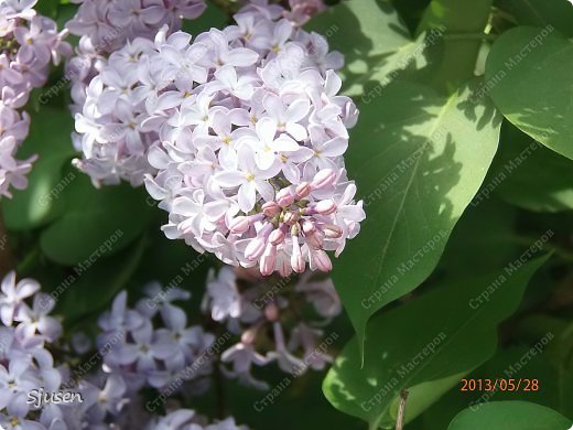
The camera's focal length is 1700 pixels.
(1) Grasp planning: width of the pink flower bud seen at (258, 244)?
Solution: 0.004 m
(2) Jaw opening for the small lilac cluster seen at (271, 321)?
Options: 0.075 m | 0.018 m | 0.029 m | 0.047 m
Solution: 0.047 m
(3) What would a ruler say the pink flower bud seen at (258, 244) is, lengthwise?
Solution: 0.012 m
(4) how long is the thing, the unopened lilac bud seen at (296, 256)
Solution: 0.010 m
(5) Give me the depth of the unopened lilac bud seen at (296, 256).
Options: 0.479 m | 0.925 m | 0.248 m
Solution: 0.479 m
